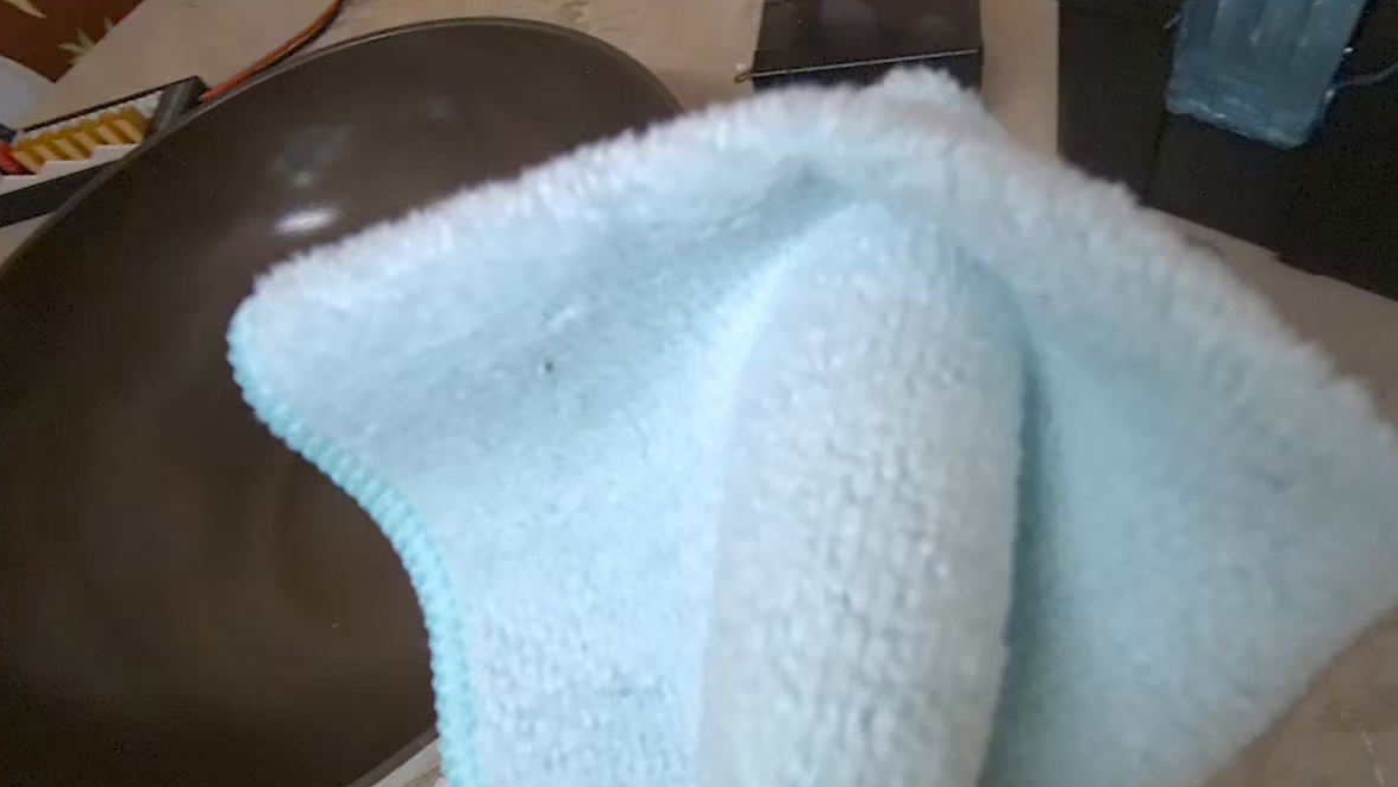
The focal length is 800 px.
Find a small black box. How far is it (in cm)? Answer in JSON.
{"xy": [851, 23], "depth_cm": 36.3}
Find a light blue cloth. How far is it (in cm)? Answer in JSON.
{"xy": [883, 510], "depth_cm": 6.6}
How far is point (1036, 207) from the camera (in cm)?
6.5
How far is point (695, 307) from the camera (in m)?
0.08
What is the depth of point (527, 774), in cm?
9.5
